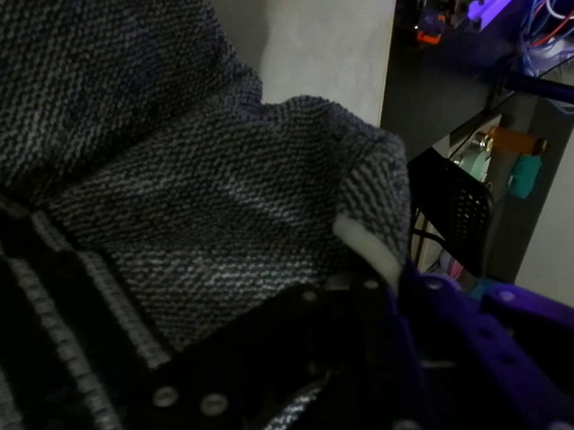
distance camera to the spot at x=524, y=49: 0.805 m
straight-line distance the spot at x=502, y=186 to the spot at x=348, y=243: 3.038 m
nearer of the spot at x=185, y=346 and the spot at x=91, y=73: The spot at x=185, y=346
depth reading for the spot at x=348, y=243: 0.153 m
sensor-to-spot at x=502, y=186 distance: 2.845 m
the spot at x=338, y=209 range from camera: 0.157 m
range to the spot at x=103, y=70: 0.197 m
straight-line distance the spot at x=91, y=73 to the spot at x=103, y=70: 0.006 m
